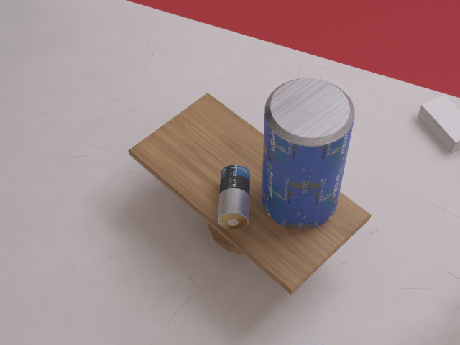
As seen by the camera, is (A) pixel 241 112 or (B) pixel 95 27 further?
(B) pixel 95 27

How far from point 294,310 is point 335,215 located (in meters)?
0.097

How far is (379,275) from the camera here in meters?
0.628

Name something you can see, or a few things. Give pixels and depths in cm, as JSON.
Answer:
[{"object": "battery", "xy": [234, 197], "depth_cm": 56.4}]

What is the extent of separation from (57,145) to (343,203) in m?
0.321

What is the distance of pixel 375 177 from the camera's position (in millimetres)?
694

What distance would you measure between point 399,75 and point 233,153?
1391 mm

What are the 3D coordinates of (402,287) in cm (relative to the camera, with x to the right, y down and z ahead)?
(15.8, 10.5, 62.0)

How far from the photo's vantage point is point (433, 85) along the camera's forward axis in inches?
74.11

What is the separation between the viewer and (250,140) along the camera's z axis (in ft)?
2.076

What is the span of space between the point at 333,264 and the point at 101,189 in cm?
24.5

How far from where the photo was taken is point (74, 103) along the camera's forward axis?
761 millimetres

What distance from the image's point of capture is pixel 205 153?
62.5cm

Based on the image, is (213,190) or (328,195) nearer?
(328,195)

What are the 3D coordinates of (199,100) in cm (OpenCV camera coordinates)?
(-3.0, -7.0, 66.3)

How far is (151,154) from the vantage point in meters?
0.625

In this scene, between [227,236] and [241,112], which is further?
[241,112]

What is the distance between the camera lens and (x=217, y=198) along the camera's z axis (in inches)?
23.43
